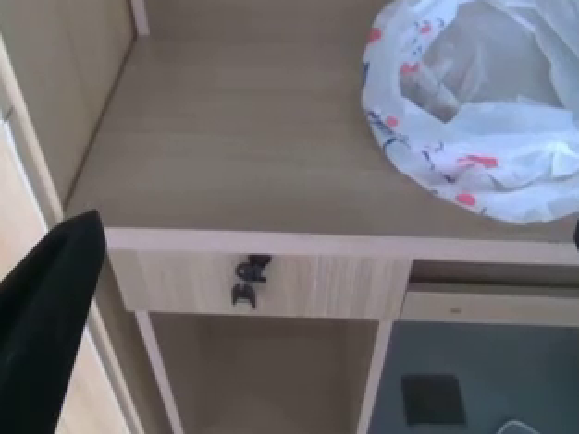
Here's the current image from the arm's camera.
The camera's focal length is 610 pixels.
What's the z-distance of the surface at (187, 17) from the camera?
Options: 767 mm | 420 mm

767 mm

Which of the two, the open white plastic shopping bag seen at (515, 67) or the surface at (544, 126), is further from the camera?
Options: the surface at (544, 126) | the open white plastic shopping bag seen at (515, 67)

the open white plastic shopping bag seen at (515, 67)

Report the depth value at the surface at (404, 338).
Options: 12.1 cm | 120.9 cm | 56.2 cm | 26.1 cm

120.9 cm

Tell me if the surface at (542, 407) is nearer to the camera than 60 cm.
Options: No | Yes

No

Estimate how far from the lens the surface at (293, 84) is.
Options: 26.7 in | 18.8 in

26.7 in

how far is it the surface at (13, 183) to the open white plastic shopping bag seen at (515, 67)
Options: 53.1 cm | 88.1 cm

53.1 cm

